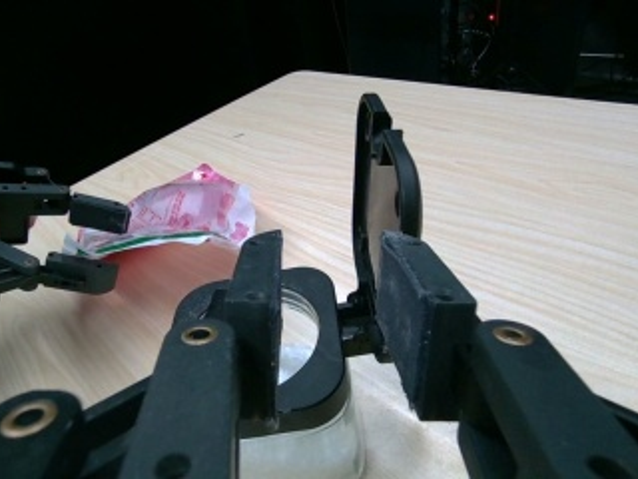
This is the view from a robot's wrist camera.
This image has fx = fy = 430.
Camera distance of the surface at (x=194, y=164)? Roughly 50.0 cm
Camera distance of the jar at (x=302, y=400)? Roughly 14.9 cm
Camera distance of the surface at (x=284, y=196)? Roughly 41.3 cm
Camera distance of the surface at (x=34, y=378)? Roughly 28.3 cm
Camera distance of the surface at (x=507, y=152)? Roughly 41.2 cm
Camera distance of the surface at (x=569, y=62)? Roughly 148.9 cm
